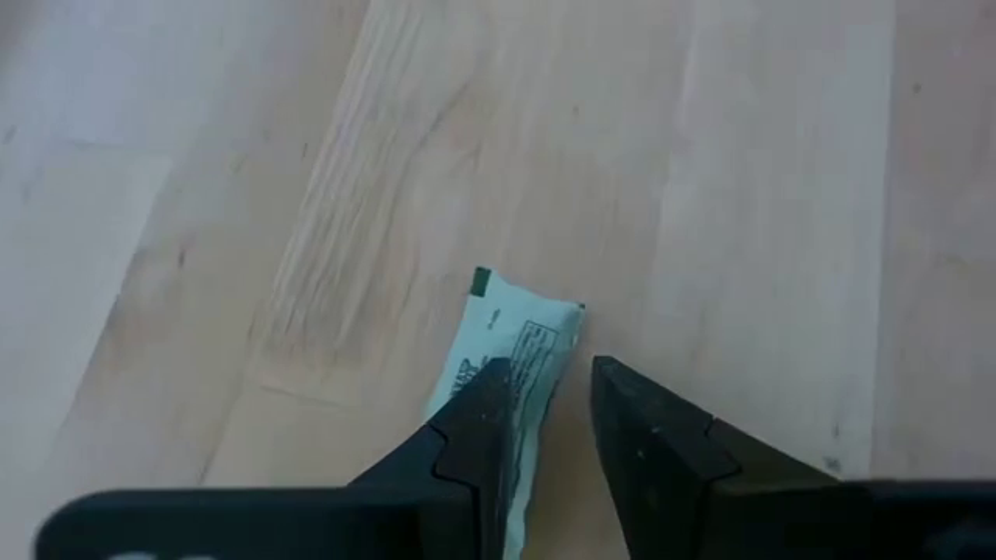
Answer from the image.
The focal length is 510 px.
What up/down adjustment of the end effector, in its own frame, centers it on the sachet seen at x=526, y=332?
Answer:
0.8 cm up
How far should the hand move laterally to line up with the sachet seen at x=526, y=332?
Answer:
0.5 cm to the left
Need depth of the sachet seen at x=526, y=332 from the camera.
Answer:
10.9 cm
